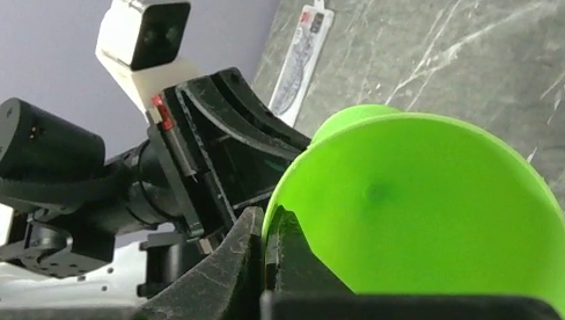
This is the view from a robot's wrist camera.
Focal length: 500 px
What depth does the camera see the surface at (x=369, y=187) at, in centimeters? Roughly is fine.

16 cm.

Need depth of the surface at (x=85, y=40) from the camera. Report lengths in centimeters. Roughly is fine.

69 cm.

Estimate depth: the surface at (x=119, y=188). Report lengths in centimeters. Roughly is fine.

33 cm.

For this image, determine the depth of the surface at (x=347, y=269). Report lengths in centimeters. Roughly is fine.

17 cm.

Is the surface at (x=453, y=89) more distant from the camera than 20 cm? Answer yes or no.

Yes.

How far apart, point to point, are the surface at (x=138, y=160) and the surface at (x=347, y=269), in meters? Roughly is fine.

0.19 m.

